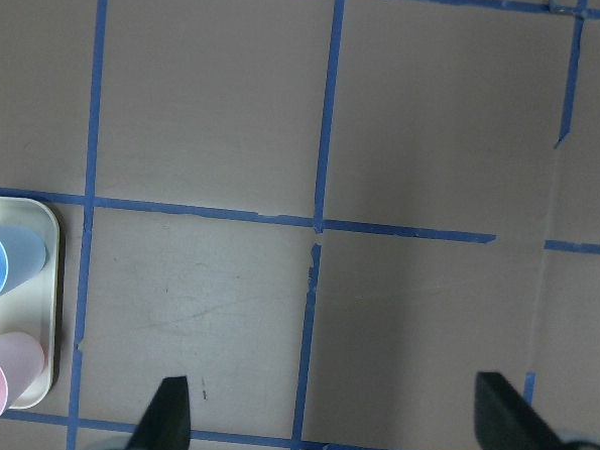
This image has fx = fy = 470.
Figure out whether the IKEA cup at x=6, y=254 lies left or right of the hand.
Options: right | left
left
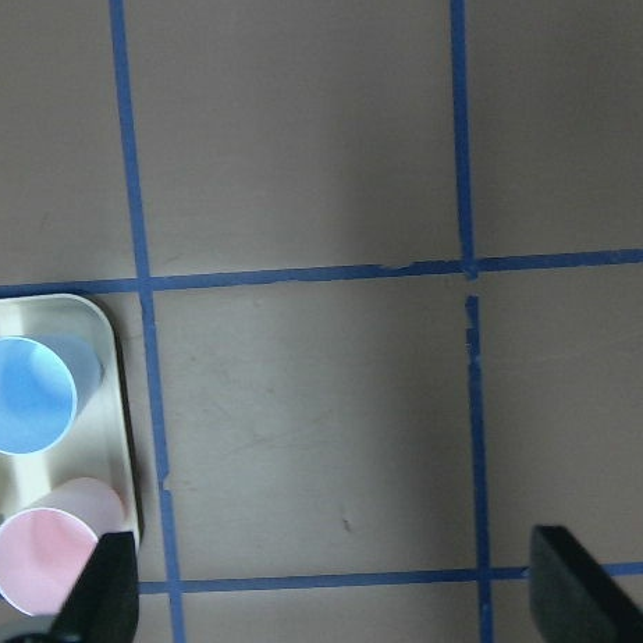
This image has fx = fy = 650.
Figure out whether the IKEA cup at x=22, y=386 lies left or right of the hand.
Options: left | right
left
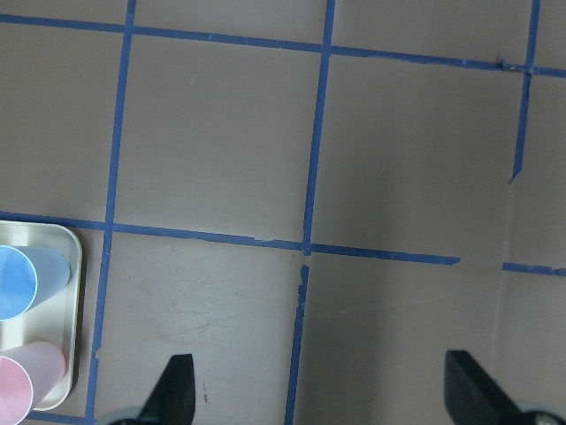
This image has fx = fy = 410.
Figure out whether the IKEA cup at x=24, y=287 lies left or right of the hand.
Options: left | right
left
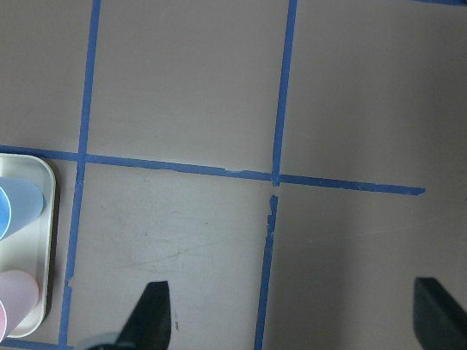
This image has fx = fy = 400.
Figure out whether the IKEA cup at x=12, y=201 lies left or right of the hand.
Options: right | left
left
